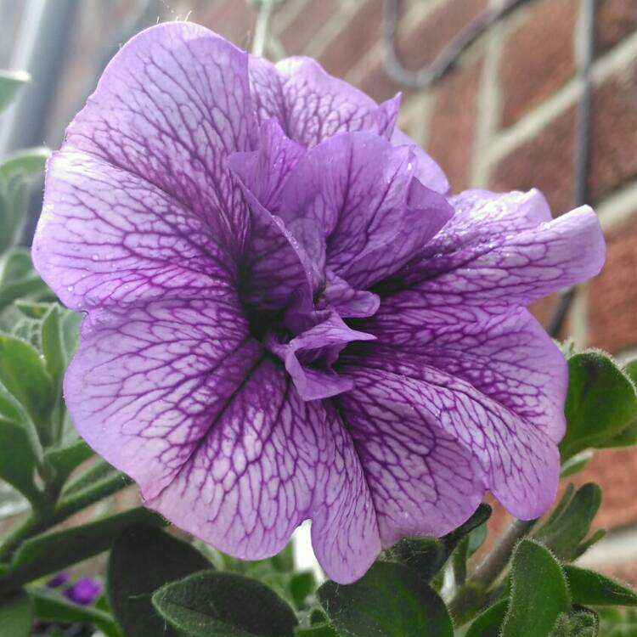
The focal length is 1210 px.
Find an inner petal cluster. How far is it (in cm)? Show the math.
Pixel: (325, 242)
Edges: (297, 390), (353, 132)
Span in pixels = √((353 − 297)² + (390 − 132)²) = 264 px
True span ≈ 3.9 cm
Distance = focal length × true span / span in pixels = 1210 × 3.9 / 264 = 17.9 cm
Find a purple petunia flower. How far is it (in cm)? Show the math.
Pixel: (301, 307)
Edges: (76, 121), (547, 507)
Span in pixels = √((547 − 76)² + (507 − 121)²) = 609 px
True span ≈ 8.7 cm
Distance = focal length × true span / span in pixels = 1210 × 8.7 / 609 = 17.3 cm
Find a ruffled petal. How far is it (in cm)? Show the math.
Pixel: (275, 479)
Edges: (200, 440), (379, 542)
Span in pixels = √((379 − 200)² + (542 − 440)²) = 206 px
True span ≈ 2.8 cm
Distance = focal length × true span / span in pixels = 1210 × 2.8 / 206 = 16.4 cm
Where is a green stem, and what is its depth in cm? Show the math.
Pixel: (487, 572)
Edges: (454, 618), (526, 520)
Span in pixels = √((526 − 454)² + (618 − 520)²) = 122 px
True span ≈ 1.9 cm
Distance = focal length × true span / span in pixels = 1210 × 1.9 / 122 = 18.8 cm
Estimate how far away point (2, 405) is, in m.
0.203
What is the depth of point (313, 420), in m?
0.168
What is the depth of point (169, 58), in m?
0.173
